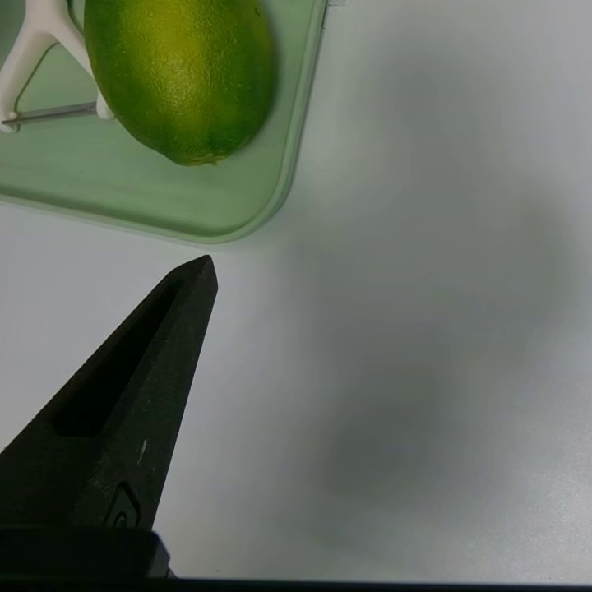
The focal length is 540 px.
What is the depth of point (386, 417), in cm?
22.1
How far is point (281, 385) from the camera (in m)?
0.232
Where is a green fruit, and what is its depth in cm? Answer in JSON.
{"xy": [182, 60], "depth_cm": 17.7}
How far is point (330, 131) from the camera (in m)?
0.225
